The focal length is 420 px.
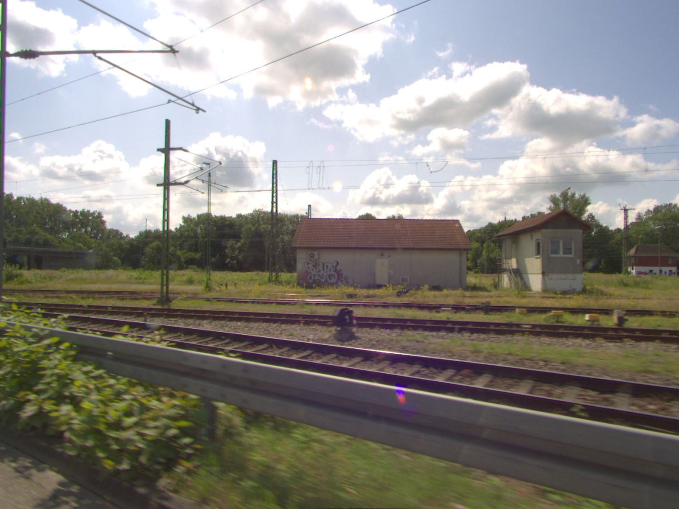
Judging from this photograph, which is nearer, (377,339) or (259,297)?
(377,339)

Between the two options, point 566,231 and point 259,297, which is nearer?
point 259,297

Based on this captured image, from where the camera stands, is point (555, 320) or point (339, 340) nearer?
point (339, 340)

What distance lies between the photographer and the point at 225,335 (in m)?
10.6

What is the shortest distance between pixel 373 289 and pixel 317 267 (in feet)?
18.4

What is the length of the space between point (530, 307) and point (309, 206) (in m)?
56.9

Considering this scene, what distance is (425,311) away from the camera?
18.4 metres

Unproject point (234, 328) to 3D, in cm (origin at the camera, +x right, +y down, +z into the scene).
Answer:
(-313, 215, 1262)

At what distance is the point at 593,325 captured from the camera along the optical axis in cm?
1307

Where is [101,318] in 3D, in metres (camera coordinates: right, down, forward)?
(-7.54, 1.96, 13.67)

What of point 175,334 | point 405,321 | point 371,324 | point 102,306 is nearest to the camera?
point 175,334

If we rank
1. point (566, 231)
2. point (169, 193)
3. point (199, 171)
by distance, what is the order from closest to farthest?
point (169, 193) → point (199, 171) → point (566, 231)

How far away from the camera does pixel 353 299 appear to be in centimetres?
2361

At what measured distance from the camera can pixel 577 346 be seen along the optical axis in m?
8.54

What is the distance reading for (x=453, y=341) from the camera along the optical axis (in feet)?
31.6

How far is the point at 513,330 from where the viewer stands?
36.1 feet

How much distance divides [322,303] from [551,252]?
20138 millimetres

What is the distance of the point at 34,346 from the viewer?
14.2 feet

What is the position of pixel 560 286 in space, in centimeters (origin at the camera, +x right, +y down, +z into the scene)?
(1688, 231, 3089)

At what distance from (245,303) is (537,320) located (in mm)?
13177

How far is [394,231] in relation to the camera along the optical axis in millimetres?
39075

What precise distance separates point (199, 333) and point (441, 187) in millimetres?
14169

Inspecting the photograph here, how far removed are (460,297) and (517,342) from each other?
16782 millimetres
